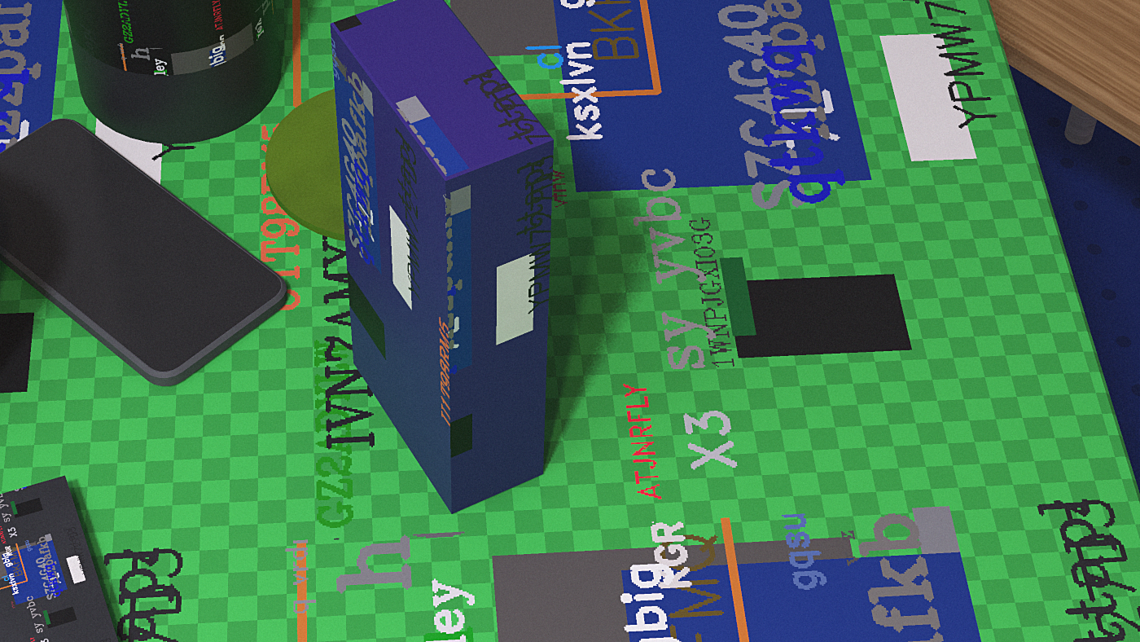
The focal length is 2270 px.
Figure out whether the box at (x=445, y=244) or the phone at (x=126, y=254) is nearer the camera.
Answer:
the box
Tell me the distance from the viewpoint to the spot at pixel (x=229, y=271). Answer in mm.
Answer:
911 millimetres
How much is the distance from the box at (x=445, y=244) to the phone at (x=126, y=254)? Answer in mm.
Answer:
228 millimetres
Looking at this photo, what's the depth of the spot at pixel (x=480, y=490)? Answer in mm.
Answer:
844 millimetres
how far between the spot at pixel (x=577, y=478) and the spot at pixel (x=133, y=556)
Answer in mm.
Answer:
167 millimetres
